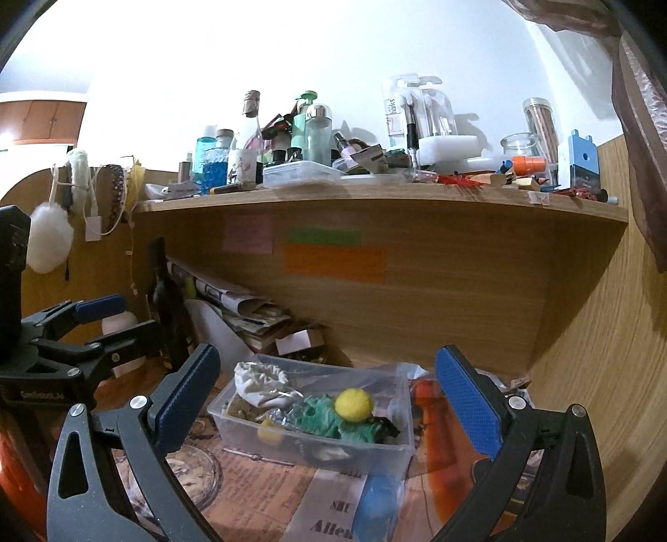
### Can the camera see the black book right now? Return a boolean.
false

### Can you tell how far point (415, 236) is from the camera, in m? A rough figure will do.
approximately 0.42 m

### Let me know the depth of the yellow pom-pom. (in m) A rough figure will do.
approximately 0.29 m

